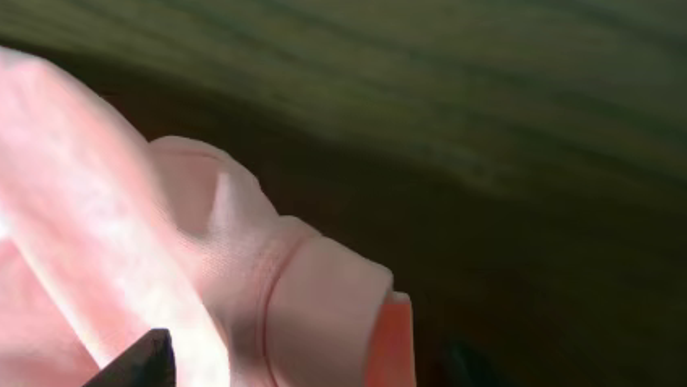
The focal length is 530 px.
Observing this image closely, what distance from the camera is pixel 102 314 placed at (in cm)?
13.4

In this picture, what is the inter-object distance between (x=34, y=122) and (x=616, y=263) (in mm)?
157

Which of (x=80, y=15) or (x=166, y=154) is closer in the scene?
(x=166, y=154)

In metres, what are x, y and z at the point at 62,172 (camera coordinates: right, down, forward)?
(-0.079, -0.006, 0.141)

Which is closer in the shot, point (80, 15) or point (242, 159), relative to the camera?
point (242, 159)

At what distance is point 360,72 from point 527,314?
7.5cm

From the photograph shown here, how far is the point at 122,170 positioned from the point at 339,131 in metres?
0.059

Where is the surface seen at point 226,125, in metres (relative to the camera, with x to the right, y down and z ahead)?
(-0.035, -0.020, 0.152)

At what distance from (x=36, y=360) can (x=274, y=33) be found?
114 millimetres

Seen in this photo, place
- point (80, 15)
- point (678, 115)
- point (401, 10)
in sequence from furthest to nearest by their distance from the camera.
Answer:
point (80, 15), point (401, 10), point (678, 115)

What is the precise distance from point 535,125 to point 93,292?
12.1cm

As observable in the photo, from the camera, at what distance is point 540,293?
0.124 m

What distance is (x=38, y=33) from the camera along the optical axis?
177mm

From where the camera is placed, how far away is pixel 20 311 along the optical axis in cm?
14.4

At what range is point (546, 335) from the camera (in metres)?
0.122

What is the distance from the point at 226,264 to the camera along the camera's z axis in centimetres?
11.8

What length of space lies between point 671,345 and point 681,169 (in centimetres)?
3.8

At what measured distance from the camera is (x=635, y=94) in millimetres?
127

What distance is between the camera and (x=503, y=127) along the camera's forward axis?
0.437 ft

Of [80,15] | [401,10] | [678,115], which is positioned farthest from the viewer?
[80,15]

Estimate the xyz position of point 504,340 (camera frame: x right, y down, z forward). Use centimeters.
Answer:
(3.6, 3.4, 12.4)

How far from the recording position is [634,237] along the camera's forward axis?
122 millimetres
